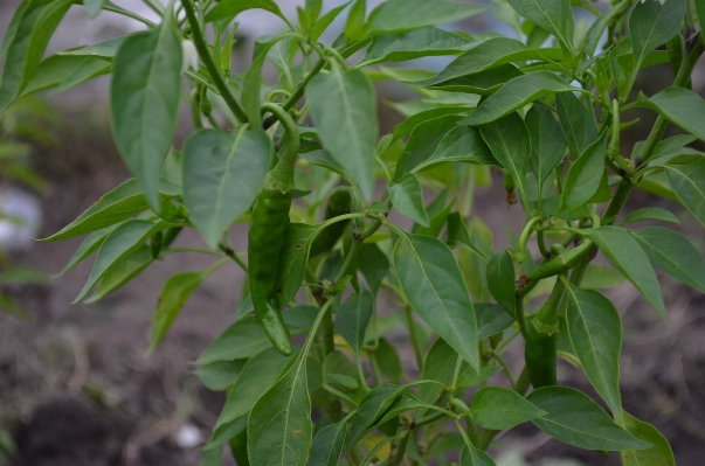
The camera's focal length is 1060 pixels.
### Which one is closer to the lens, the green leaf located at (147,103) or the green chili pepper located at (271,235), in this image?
The green leaf

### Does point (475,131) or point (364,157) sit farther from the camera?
Point (475,131)

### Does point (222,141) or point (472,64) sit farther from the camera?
Point (472,64)

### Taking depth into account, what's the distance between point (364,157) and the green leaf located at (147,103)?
9.2 centimetres

